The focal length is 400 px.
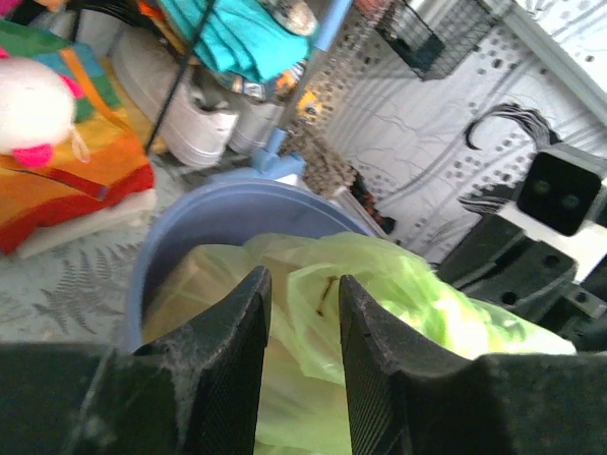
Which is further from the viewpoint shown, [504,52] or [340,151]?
[340,151]

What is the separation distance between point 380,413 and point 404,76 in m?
0.855

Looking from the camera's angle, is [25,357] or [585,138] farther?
[585,138]

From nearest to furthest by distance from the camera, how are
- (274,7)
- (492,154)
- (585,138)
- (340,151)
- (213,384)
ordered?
(213,384) < (274,7) < (585,138) < (492,154) < (340,151)

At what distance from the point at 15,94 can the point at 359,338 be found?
0.506 m

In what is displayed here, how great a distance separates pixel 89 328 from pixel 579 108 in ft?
2.645

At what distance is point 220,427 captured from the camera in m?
0.068

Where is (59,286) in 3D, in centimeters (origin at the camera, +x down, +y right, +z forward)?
(6.8, -28.2, 45.5)

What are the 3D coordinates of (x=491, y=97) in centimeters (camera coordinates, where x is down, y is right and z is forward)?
(-24.3, 35.2, 73.5)

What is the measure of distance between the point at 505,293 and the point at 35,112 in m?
0.502

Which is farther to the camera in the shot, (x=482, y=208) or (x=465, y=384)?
(x=482, y=208)

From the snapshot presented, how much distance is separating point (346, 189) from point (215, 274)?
65.2 centimetres

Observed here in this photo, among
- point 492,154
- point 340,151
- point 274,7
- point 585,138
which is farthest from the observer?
point 340,151

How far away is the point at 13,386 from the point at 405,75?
88.4 cm

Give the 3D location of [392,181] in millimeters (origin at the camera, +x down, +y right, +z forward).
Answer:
(-105, 206, 910)

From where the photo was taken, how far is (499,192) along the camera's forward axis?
0.778 metres

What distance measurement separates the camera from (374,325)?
0.303ft

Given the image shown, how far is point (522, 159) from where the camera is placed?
28.98 inches

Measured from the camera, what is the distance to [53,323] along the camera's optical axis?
16.98 inches

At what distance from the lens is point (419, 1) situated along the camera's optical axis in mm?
617

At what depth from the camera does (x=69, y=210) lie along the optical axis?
0.457 meters

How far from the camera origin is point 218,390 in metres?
0.065

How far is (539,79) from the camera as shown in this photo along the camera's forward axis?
0.681 m
